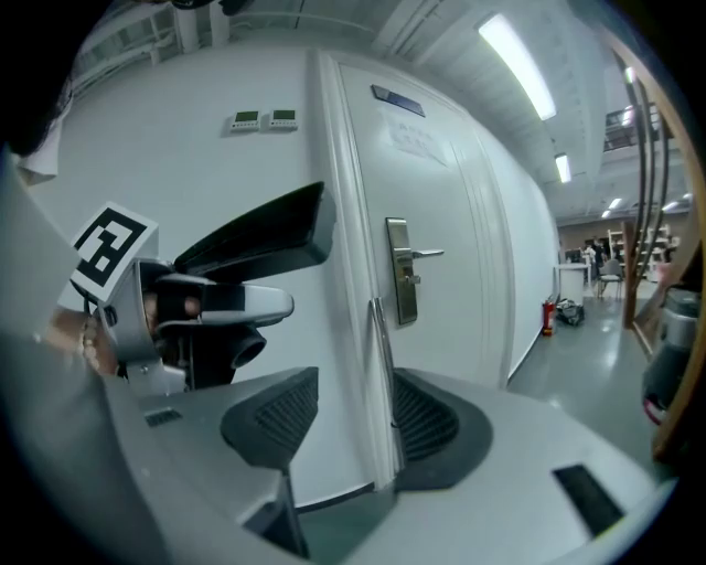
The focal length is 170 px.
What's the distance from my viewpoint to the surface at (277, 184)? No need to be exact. 36 centimetres
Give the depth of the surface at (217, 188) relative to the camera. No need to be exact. 30 centimetres
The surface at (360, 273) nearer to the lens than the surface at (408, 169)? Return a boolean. true
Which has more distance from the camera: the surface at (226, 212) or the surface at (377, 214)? the surface at (377, 214)
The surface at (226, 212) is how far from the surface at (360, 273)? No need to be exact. 36 centimetres
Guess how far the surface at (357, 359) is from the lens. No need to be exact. 42 centimetres
